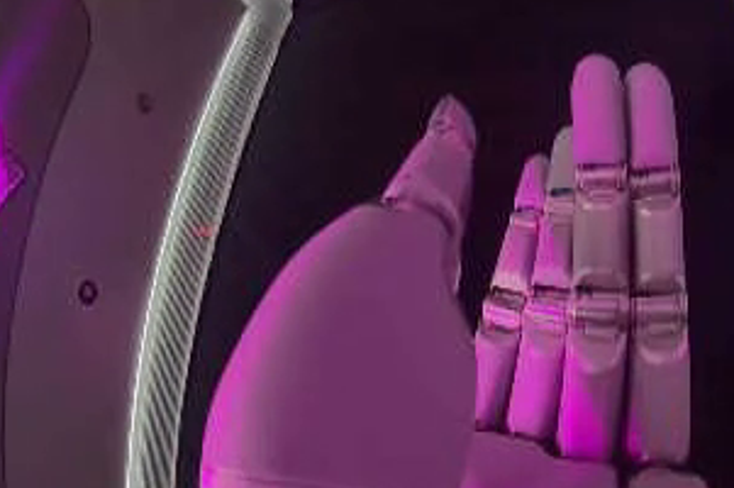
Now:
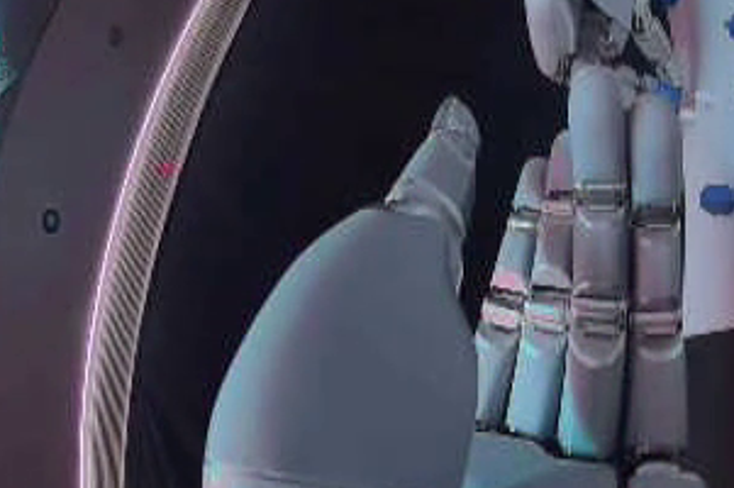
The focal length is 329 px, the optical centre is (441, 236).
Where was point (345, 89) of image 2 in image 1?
[384, 140]
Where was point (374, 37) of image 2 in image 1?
[411, 82]
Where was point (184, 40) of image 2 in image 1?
[212, 101]
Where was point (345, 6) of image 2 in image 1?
[375, 51]
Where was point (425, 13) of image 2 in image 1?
[463, 51]
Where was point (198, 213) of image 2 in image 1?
[238, 276]
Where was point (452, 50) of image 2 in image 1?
[497, 88]
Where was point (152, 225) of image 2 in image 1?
[192, 289]
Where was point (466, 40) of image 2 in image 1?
[512, 75]
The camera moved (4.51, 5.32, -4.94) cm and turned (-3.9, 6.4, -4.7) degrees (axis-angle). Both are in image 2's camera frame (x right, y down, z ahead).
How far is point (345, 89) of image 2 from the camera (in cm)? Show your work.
Match in image 1: (384, 140)
Lens distortion: too large to triangulate
Depth ≈ 86.1 cm
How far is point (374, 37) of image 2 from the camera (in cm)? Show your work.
Match in image 1: (411, 82)
Lens distortion: too large to triangulate
Depth ≈ 85.1 cm
